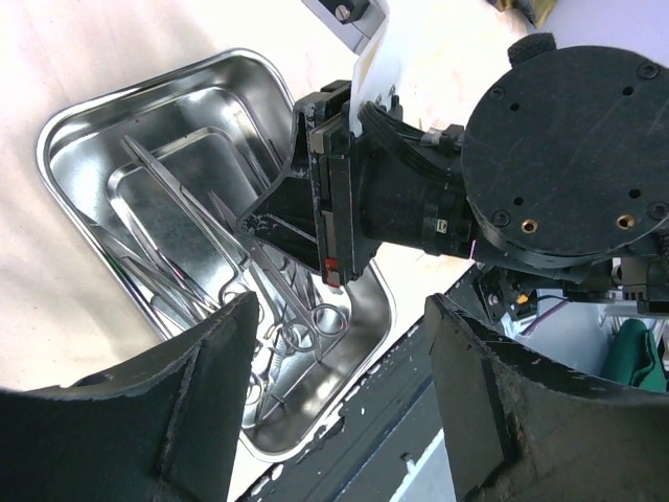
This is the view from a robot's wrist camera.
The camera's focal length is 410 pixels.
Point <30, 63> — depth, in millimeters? 221 millimeters
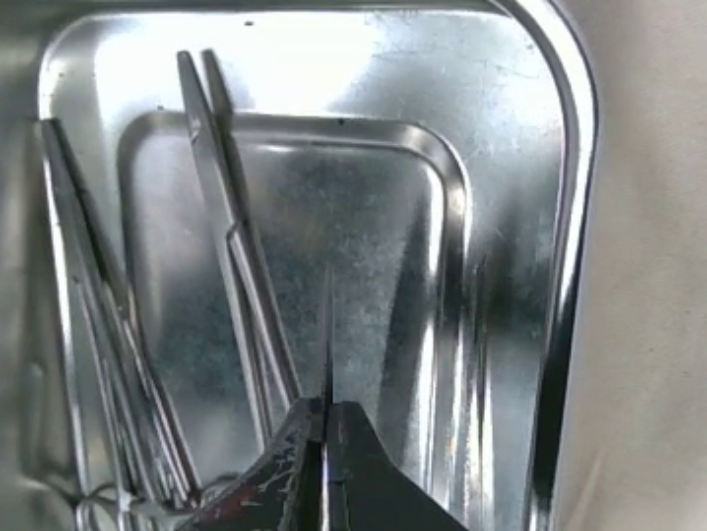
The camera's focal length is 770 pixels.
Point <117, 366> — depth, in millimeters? 222 millimeters
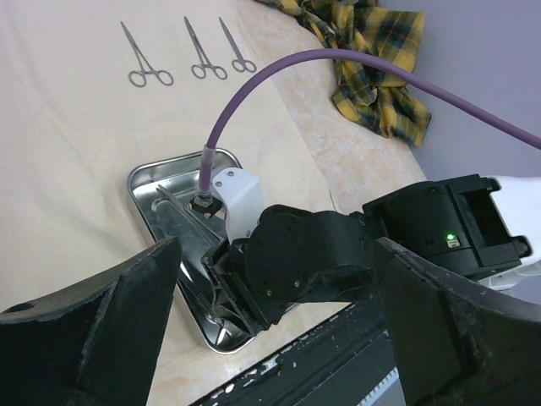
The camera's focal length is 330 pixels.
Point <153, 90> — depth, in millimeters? 496 millimeters
